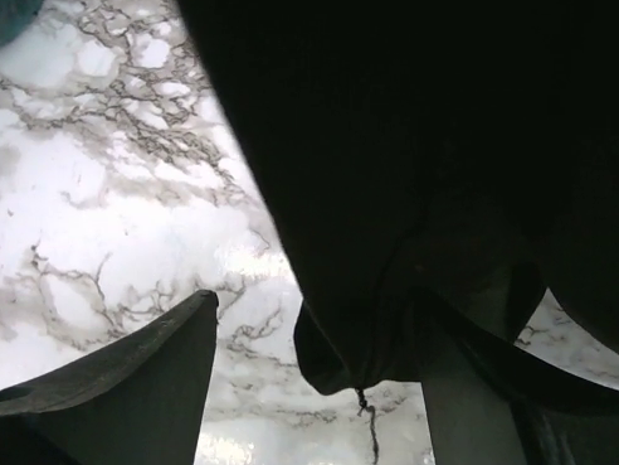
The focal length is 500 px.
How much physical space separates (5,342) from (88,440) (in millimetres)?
282

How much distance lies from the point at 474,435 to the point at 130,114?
296 mm

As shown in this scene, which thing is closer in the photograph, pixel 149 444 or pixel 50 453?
pixel 50 453

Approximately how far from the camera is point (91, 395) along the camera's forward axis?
78 millimetres

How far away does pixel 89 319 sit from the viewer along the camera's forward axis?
0.29m

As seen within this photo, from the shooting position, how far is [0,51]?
0.36 meters

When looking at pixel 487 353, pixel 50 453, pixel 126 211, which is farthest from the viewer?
pixel 126 211

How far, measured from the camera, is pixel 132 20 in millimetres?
335

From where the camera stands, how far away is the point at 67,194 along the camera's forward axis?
1.047 feet

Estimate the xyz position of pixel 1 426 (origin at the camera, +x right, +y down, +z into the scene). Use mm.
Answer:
(-35, 22, 57)

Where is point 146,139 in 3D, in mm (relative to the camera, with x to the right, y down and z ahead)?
(-101, -58, 311)

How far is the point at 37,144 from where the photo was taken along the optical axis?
1.099ft

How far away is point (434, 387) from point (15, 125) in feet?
1.12

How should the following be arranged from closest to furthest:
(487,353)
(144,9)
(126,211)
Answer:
(487,353) → (126,211) → (144,9)

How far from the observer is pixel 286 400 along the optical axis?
0.830ft

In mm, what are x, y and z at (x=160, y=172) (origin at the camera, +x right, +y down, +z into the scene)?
(-90, -37, 304)

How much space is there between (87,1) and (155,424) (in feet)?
1.12

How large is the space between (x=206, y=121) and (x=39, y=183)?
0.398 feet

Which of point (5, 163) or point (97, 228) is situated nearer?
point (97, 228)

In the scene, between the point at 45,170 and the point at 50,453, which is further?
the point at 45,170

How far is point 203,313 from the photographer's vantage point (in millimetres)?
137

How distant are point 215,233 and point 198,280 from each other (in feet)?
0.09

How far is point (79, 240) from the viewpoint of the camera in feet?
1.01
